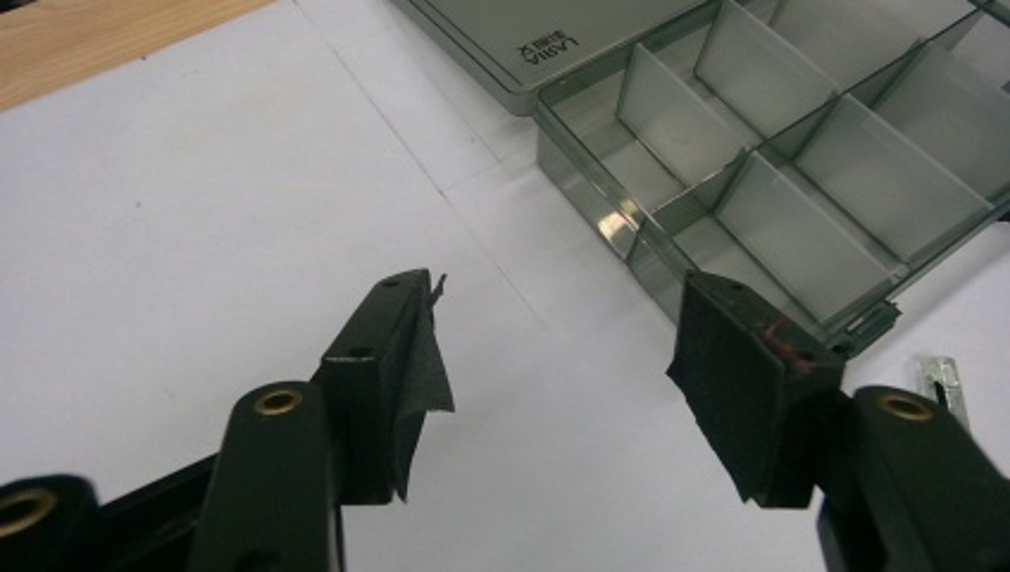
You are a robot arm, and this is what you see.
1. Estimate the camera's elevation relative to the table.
7.4in
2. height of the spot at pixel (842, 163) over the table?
0.8in
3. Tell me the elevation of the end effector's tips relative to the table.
3.2in
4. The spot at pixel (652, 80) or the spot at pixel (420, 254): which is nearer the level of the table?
the spot at pixel (420, 254)
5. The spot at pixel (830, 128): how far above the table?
1.1in
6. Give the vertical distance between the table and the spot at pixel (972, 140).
0.9in
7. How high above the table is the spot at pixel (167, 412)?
0.0in
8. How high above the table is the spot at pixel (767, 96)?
0.8in
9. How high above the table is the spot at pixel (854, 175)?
0.7in
